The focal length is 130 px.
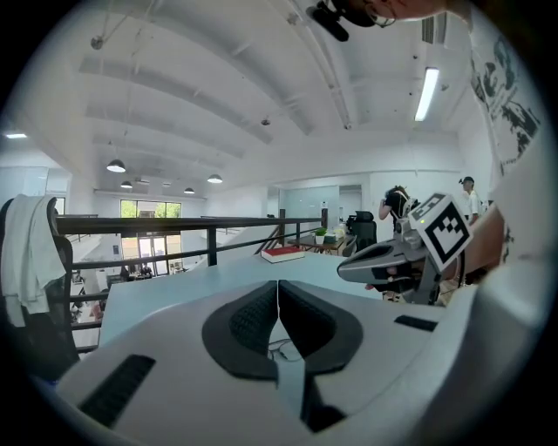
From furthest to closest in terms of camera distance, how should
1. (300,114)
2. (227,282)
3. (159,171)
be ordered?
(159,171) → (300,114) → (227,282)

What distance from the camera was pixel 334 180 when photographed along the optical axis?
467.3cm

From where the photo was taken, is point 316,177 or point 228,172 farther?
point 228,172

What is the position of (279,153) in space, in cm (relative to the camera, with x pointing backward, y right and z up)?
(-425.8, 5.8, 226.4)

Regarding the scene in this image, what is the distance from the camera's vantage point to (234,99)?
7.845 feet

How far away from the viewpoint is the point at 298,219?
2059 millimetres

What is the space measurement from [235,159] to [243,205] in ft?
6.725

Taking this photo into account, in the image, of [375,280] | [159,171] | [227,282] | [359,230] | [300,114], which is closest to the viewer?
[375,280]

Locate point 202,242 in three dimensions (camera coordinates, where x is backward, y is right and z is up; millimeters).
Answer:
(-4681, -2926, -919)

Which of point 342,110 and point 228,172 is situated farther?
point 228,172

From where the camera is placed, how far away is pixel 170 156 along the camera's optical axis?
12.013 feet

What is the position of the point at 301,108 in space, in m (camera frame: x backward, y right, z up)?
(-2.689, 0.588, 2.782)

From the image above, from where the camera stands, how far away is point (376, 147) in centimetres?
274.3

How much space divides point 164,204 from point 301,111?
601.8 centimetres

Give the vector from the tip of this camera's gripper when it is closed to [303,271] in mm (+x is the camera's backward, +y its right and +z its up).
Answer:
(-570, 134, -232)

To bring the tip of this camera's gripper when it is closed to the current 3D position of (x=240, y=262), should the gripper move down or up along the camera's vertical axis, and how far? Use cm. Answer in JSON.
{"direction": "down", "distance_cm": 22.2}

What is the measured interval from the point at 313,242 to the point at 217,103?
12.513 feet

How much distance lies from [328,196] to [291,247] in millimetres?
4556

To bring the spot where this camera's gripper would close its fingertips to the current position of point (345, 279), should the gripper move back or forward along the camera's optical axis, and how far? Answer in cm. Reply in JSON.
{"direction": "forward", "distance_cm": 6.7}

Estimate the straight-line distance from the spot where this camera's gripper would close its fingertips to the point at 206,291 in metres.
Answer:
0.487

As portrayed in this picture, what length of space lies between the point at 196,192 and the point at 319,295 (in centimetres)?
670.0

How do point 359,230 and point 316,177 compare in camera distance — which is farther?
point 316,177

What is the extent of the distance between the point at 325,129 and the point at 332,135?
32.0 centimetres

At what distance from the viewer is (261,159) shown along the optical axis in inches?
182.12

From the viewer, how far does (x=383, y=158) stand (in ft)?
8.818

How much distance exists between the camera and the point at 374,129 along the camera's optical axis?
2.681 m

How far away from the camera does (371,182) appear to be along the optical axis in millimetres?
3080
